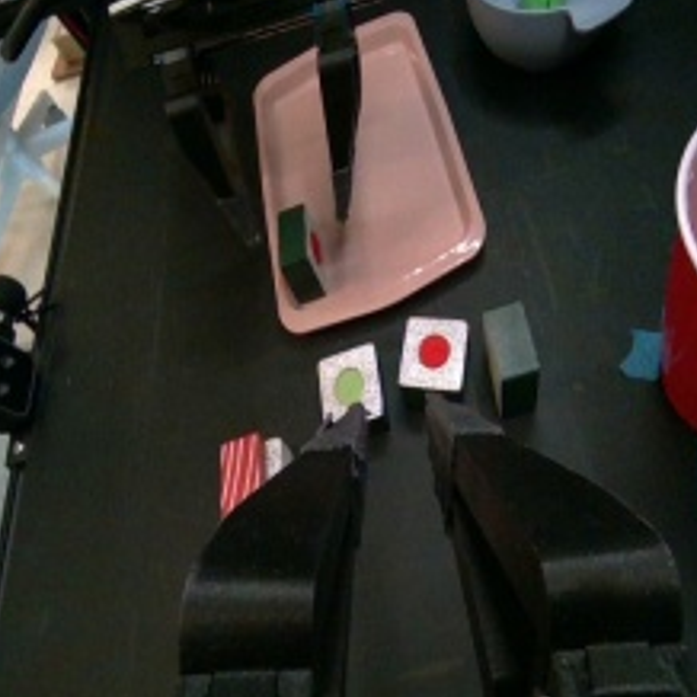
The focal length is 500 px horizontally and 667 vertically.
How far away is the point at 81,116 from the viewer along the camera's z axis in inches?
21.47

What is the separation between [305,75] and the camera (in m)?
0.455

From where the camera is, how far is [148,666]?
0.298 m

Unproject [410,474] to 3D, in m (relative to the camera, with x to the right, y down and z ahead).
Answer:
(0.037, 0.056, 0.297)

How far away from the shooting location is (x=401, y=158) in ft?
1.285

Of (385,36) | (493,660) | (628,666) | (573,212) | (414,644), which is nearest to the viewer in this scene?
(628,666)

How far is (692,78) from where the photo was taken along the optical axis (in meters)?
0.353

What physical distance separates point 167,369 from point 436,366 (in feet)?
0.674

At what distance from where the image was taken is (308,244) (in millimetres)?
334

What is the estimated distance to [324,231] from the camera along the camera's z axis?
382 mm

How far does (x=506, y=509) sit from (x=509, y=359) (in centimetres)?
21.1

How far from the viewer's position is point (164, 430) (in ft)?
1.181

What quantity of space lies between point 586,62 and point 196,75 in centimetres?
29.6

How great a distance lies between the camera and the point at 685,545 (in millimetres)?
242

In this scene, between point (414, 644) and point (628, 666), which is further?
point (414, 644)

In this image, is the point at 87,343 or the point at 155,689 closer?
the point at 155,689

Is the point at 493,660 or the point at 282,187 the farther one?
the point at 282,187

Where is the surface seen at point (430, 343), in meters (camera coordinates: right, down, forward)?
(0.049, -0.002, 0.301)

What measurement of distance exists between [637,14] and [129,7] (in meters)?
0.373

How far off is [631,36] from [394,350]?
26.9 cm

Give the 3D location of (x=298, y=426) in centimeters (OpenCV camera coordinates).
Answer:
(-3.2, 3.8, 33.1)

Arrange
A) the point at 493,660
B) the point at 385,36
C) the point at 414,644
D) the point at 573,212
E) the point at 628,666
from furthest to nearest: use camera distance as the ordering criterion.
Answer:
the point at 385,36, the point at 573,212, the point at 414,644, the point at 493,660, the point at 628,666
